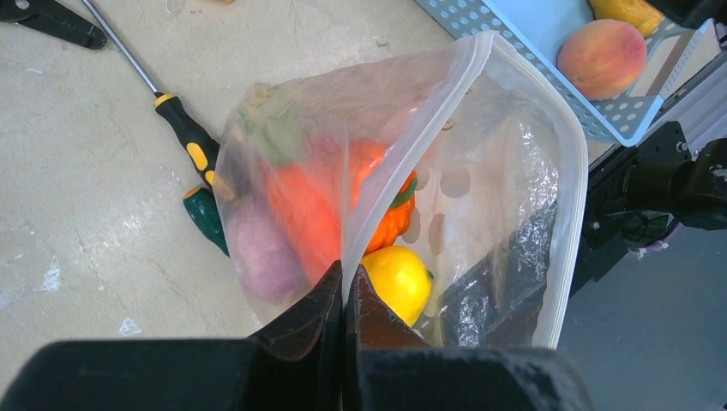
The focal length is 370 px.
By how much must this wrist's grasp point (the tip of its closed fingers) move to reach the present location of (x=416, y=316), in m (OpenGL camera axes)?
(0.038, -0.045, -0.086)

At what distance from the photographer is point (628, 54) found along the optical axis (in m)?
0.361

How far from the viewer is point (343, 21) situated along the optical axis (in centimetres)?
33.9

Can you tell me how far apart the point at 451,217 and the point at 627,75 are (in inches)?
11.40

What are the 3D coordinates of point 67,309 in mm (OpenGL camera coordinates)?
(-248, -84, -301)

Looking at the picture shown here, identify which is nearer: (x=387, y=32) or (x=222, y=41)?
(x=222, y=41)

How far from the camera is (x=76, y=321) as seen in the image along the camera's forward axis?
304 millimetres

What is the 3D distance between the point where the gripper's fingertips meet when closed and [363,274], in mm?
25

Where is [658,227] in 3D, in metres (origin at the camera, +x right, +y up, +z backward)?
(0.383, -0.027, -0.482)

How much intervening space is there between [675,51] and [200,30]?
46.3cm

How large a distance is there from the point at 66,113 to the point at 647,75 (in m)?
0.542

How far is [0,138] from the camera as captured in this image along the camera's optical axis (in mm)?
272

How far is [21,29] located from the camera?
26.7 cm

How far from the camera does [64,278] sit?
0.297m

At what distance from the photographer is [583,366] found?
0.496 metres

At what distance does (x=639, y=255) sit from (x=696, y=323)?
0.186m

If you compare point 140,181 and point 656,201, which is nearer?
point 140,181

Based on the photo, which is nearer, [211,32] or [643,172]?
[211,32]

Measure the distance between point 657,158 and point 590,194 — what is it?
11.7 centimetres

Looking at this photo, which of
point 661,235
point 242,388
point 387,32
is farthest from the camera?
point 661,235

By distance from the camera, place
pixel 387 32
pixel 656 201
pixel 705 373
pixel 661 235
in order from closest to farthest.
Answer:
pixel 387 32 → pixel 656 201 → pixel 661 235 → pixel 705 373

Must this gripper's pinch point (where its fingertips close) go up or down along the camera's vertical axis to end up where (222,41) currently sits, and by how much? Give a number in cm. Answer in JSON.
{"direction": "up", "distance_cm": 16.4}

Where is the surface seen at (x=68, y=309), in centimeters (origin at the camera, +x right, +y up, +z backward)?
(-24.7, -8.4, -30.1)

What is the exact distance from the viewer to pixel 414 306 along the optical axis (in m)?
0.230

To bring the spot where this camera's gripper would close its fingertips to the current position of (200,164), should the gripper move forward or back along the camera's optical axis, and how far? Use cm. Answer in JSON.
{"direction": "forward", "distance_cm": 14.8}

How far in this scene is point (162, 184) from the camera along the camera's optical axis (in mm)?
310

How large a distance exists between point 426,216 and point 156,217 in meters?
0.230
